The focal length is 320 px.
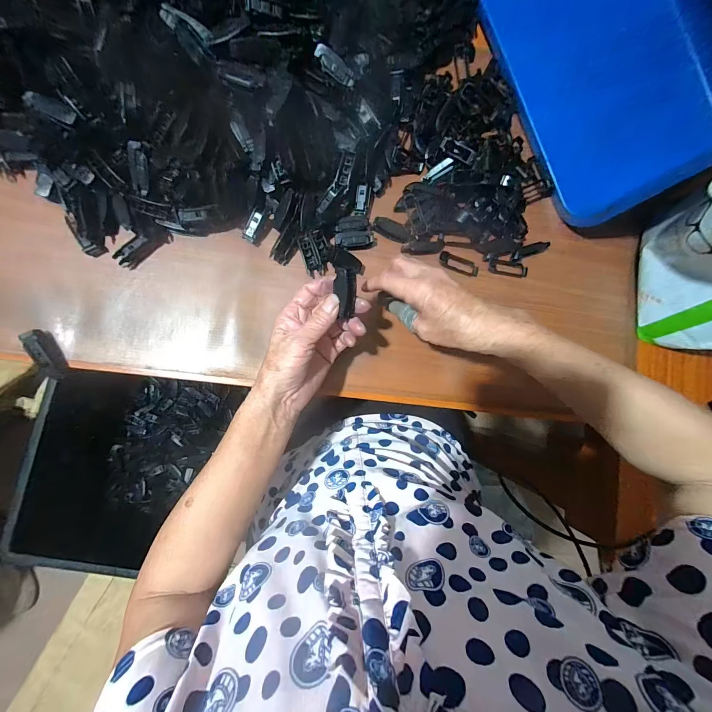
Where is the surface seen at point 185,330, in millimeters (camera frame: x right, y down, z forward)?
(-204, -31, 377)

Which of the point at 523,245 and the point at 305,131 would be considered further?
the point at 523,245

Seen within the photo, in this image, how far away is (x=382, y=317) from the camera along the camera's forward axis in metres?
0.41

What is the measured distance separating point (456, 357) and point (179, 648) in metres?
0.39

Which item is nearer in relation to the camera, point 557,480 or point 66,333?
point 66,333

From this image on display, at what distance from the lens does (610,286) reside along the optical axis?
1.512 ft

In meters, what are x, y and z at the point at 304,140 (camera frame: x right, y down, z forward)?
(-0.059, -0.244, 0.359)

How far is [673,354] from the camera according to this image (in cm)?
48.1

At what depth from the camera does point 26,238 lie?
1.187 ft

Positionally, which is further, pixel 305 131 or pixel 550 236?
pixel 550 236

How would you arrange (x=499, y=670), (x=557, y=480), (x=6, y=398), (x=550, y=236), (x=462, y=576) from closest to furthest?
(x=499, y=670) → (x=462, y=576) → (x=550, y=236) → (x=557, y=480) → (x=6, y=398)

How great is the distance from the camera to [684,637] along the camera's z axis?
0.18m

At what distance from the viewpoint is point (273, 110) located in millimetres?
318

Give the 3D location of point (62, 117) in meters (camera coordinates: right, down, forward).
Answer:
(-0.307, -0.250, 0.331)

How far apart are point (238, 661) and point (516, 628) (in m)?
0.18

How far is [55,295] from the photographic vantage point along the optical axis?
1.175 ft

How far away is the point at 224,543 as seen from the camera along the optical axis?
11.81 inches

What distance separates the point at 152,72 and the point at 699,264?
0.64 m

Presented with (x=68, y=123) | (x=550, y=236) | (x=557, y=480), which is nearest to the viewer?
(x=68, y=123)

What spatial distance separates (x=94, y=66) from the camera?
323 mm

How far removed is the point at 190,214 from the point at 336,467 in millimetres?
339

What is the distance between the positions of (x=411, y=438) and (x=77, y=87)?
570 mm

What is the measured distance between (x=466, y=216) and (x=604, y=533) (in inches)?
19.84
